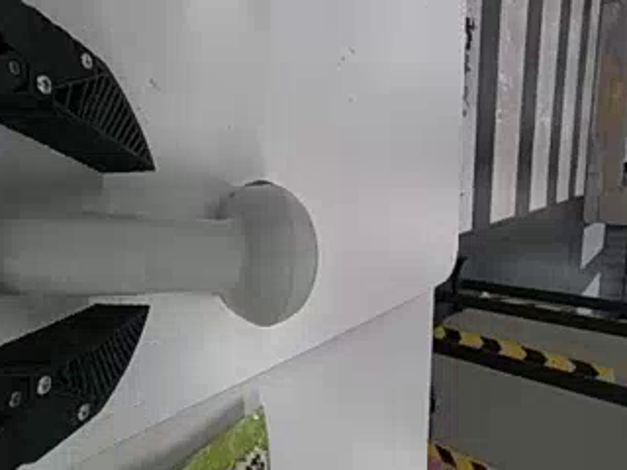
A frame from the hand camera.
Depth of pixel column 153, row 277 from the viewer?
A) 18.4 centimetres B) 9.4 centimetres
A
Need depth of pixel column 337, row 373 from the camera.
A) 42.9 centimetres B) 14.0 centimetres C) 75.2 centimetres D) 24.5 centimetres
A
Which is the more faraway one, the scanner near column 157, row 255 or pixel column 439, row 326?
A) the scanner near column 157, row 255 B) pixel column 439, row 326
B
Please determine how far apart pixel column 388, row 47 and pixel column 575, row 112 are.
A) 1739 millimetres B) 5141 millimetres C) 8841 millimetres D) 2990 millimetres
B
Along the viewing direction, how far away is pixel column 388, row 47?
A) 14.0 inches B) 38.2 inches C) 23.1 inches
A
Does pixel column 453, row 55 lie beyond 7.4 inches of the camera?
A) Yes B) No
A
